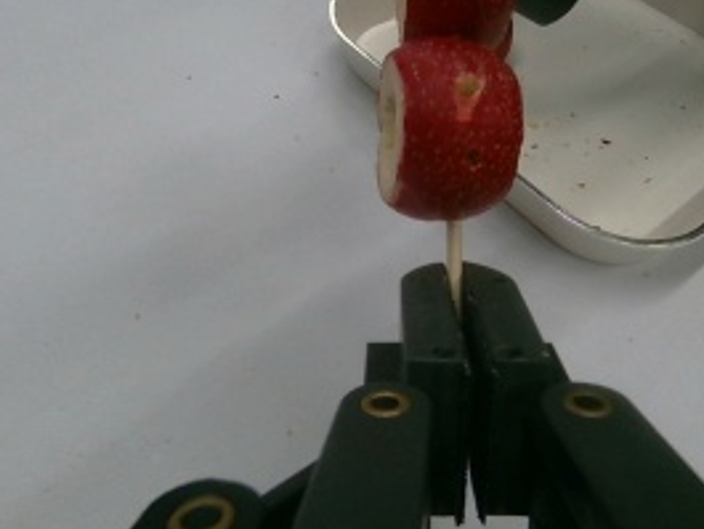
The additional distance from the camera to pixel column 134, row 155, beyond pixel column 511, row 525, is 2.6 inches.
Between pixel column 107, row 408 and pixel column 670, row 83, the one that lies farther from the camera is pixel column 670, row 83.
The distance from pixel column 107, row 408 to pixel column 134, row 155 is 3.3 inches.
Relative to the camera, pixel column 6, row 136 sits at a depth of 7.4 inches.
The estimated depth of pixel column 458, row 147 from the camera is 2.9 inches.
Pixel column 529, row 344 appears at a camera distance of 3.0 inches.
